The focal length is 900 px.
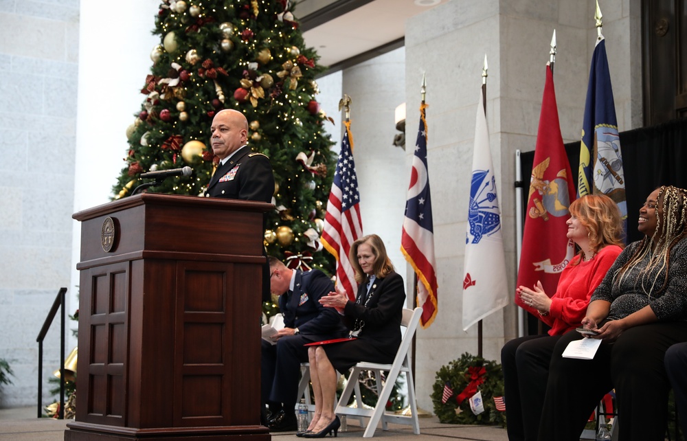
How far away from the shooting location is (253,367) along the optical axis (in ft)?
11.4

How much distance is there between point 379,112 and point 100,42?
6153 mm

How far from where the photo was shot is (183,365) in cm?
331

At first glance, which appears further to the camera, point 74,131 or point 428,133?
point 74,131

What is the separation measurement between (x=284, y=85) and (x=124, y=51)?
159 cm

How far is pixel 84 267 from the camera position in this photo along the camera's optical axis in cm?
373

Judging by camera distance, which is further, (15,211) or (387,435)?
(15,211)

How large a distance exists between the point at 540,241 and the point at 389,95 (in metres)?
7.85

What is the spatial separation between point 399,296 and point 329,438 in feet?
2.97

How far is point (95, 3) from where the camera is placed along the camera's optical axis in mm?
7758

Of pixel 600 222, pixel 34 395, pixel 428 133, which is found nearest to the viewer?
pixel 600 222

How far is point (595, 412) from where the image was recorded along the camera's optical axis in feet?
16.3

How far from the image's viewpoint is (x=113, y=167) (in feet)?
25.8

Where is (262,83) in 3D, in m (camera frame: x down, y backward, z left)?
(-1.06, -6.92, 0.62)

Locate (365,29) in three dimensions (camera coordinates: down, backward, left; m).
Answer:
(-2.17, -10.18, -0.25)

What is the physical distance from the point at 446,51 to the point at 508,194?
4.41ft

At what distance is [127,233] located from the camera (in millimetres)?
3434

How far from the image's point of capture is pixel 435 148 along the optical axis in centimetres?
704

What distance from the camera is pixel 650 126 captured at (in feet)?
18.3

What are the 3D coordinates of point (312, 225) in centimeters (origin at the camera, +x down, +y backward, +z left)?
(4, -709, 25)

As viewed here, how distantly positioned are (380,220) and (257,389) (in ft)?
31.5

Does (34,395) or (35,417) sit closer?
(35,417)

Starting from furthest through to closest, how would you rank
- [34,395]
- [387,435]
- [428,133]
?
[34,395] > [428,133] > [387,435]
